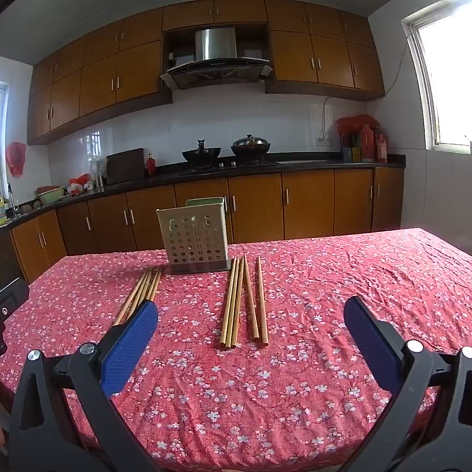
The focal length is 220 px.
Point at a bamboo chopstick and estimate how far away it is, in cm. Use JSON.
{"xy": [248, 282], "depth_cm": 40.4}
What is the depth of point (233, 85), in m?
1.772
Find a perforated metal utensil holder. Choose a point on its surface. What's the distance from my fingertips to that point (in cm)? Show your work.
Where the fingertips would meet: at (252, 297), depth ≈ 12.9 cm
Perforated metal utensil holder: at (194, 233), depth ≈ 43.0 cm
Ahead = object depth - fingertip depth = 43.0 - 12.9 = 30.1 cm
Right of the fingertips ≈ -11.3 cm
Down from the fingertips ≈ -4.1 cm
Straight-line distance = √(ahead² + right² + down²) = √(30.1² + (-11.3)² + (-4.1)²) = 32.4 cm
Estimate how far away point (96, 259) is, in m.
0.546
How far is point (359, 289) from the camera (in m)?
0.354
